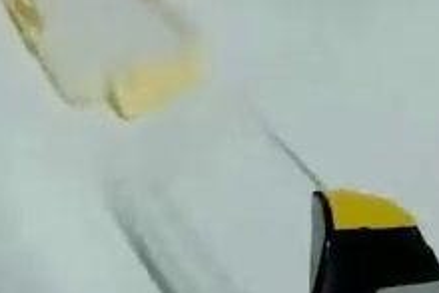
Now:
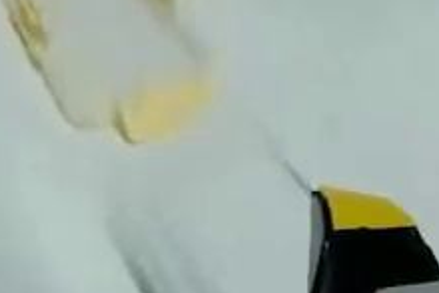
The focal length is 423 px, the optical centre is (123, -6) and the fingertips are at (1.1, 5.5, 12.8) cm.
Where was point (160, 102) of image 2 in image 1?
[152, 80]
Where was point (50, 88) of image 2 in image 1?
[45, 69]
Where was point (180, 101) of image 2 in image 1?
[171, 79]
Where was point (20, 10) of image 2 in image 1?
out of view
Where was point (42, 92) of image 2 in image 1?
[38, 73]
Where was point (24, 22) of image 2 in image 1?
[20, 9]
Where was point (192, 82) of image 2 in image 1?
[180, 61]
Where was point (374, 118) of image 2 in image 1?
[361, 99]
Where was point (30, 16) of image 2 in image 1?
[25, 3]
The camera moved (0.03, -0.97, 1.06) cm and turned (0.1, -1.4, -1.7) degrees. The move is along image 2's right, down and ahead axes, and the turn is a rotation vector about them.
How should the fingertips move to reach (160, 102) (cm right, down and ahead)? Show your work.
Match in image 1: (152, 80)
Lens distortion: too large to triangulate
Depth by eye ≈ 25.7 cm
Right of the camera = (x - centre x) * depth / focal length = (160 - 123) * 25.7 / 423 = 2.2 cm
Down from the camera = (y - centre y) * depth / focal length = (102 - (-6)) * 25.7 / 423 = 6.6 cm
From the fingertips = (right, down, depth) - fingertips = (2.2, 6.6, 25.7) - (1.1, 5.5, 12.8) = (1.1, 1.1, 12.9) cm
If I closed now, would that point be between the fingertips? no
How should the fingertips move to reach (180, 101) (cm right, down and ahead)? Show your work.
Match in image 1: (171, 79)
Lens distortion: small
With the camera's turn undone = (171, 79) rotated by (-0.1, 1.4, 1.7) degrees = (179, 82)
Shift in y = 82 - 101 = -19 px
Pixels from centre = 82 - (-6) = 88 px
Depth = (focal length * move down - pixels from centre * move ahead) / shift = (423 * (-0.97) - 88 * 1.06) / (-19) = (-410.31 - 93.28) / (-19) = -503.59 / (-19) = 26.5 cm
Right of the camera ≈ 3.7 cm
Down from the camera ≈ 6.9 cm
From the fingertips = (right, down, depth) - fingertips = (3.7, 6.9, 26.5) - (1.1, 5.5, 12.8) = (2.6, 1.4, 13.7) cm
If I closed now, would that point be between the fingertips? no
